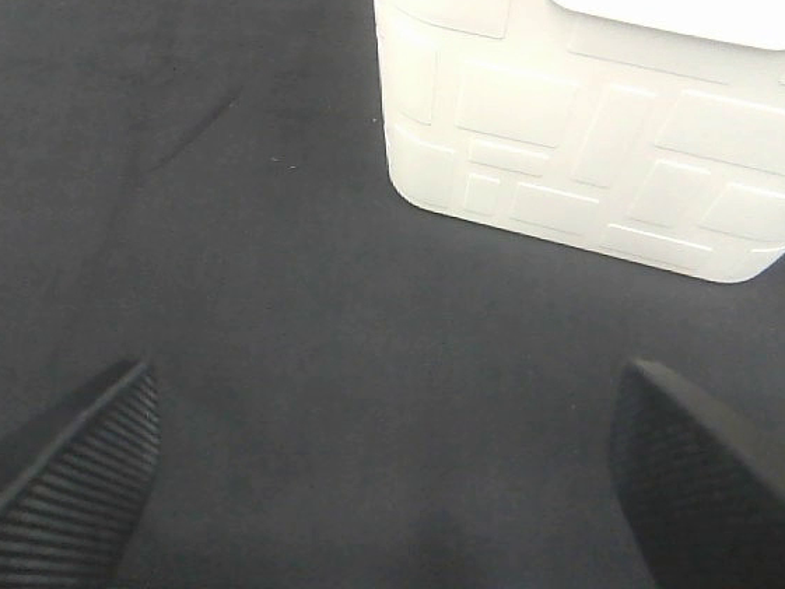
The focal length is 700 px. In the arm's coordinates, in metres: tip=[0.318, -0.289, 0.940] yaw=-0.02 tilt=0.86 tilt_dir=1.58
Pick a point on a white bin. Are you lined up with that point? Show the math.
White bin: at (612, 128)
Going straight down, the gripper lands at: (388, 529)
Error right in the image: about 0.093 m
Error up in the image: about 0.144 m
Image right, in the arm's axes = (cos(yaw), sin(yaw)) = (cos(-0.02), sin(-0.02)) = (1.000, -0.020)
Image up, in the arm's axes = (-sin(yaw), cos(yaw)) = (0.020, 1.000)
Move = error right * image right + error up * image up = 0.093 * (1.000, -0.020) + 0.144 * (0.020, 1.000) = (0.096, 0.142) m
Target = tip + move = (0.318, -0.289) + (0.096, 0.142) = (0.414, -0.147) m
Distance to move = sqrt(0.096^2 + 0.142^2) = 0.171 m
Lined up (within 0.02 m)? 0.171 >= 0.02, so no
